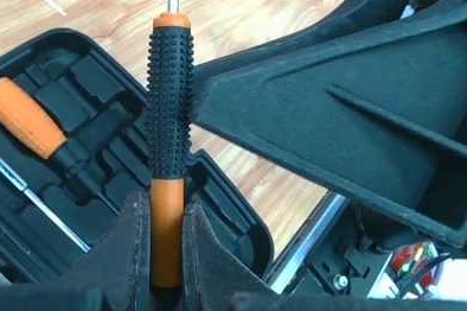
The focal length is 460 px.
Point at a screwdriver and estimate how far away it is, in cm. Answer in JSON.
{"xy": [170, 59], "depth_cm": 12.4}
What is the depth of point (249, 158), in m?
0.437
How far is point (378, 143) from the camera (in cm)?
12.5
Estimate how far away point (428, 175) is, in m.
0.131
